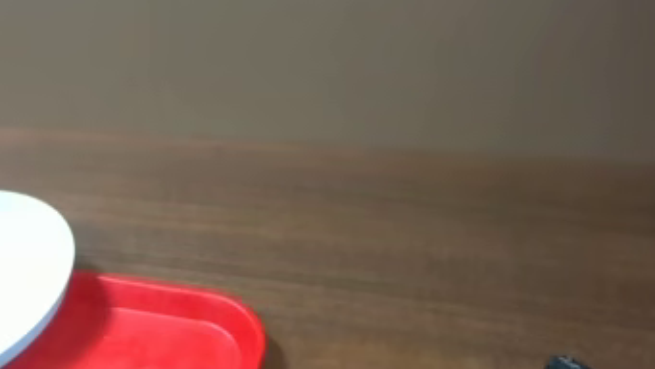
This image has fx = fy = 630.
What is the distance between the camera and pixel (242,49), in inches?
23.1
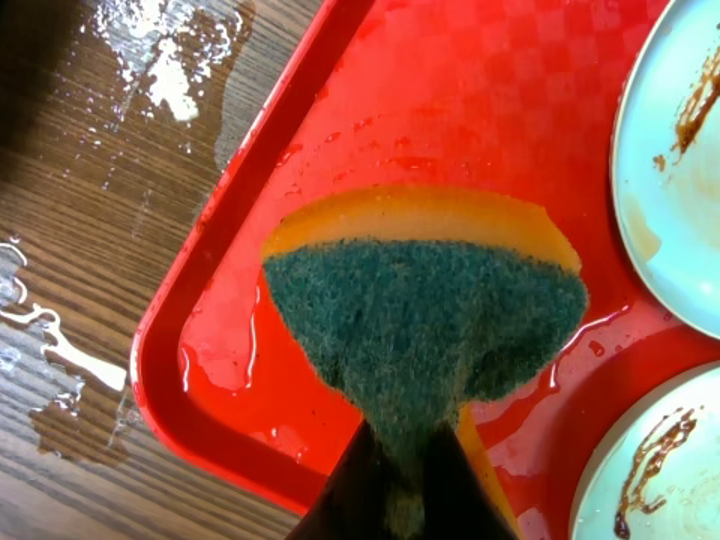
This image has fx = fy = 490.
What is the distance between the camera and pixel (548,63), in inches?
7.9
